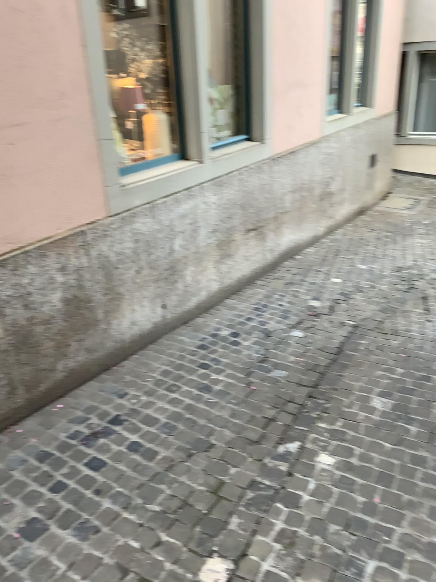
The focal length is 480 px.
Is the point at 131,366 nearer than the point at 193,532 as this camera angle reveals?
No

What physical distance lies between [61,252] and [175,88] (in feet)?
5.57

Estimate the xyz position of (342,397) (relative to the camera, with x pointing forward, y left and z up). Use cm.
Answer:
(289, -75, -67)

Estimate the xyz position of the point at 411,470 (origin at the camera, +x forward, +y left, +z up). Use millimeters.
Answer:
(2281, -913, -874)

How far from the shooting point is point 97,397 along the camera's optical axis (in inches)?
112

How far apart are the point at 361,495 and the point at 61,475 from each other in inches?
53.2

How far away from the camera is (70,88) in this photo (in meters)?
2.51

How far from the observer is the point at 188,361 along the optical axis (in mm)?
3293

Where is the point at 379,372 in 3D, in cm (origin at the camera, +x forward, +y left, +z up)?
(318, -106, -58)

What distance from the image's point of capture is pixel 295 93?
4.73 meters

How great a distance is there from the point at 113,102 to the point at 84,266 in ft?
3.72

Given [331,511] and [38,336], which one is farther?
[38,336]

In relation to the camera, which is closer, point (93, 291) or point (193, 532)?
point (193, 532)

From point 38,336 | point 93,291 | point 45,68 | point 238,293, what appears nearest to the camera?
point 45,68

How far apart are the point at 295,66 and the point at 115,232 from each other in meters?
2.78

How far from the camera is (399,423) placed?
2.63 meters

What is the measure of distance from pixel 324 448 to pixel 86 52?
7.84ft

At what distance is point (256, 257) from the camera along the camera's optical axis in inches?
178

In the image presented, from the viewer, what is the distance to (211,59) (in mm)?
4160

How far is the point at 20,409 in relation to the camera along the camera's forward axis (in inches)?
101

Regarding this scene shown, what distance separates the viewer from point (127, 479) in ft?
7.27

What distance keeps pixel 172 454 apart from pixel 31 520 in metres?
0.69

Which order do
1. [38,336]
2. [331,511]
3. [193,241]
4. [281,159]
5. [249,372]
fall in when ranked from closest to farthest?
[331,511] → [38,336] → [249,372] → [193,241] → [281,159]
